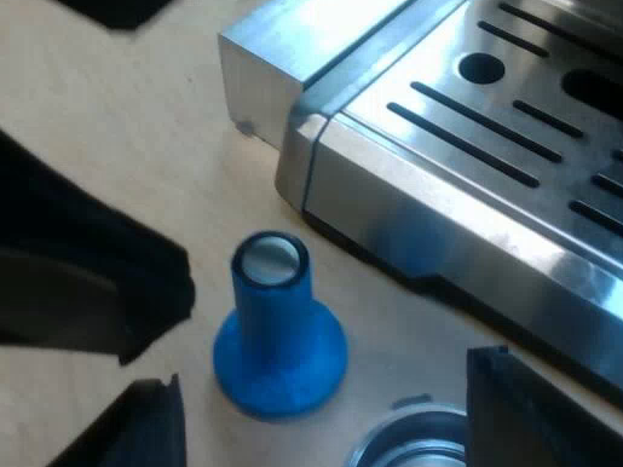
[request] How far is it from the blue flared tamper located at (276, 335) over to the stainless-steel espresso machine located at (492, 130), in m?
[reply] roughly 0.115 m
[request] is the stainless-steel espresso machine located at (492, 130) nearer to camera compared to the blue flared tamper located at (276, 335)
(yes/no)
[reply] No
[request] Work out how far the spot at (122, 434) is from the camera's viewpoint. Give it in m.
[reply] 0.097 m.
[request] In this image, is the spot at (319, 439) over 0.63 m away from the camera? (yes/no)
[reply] No
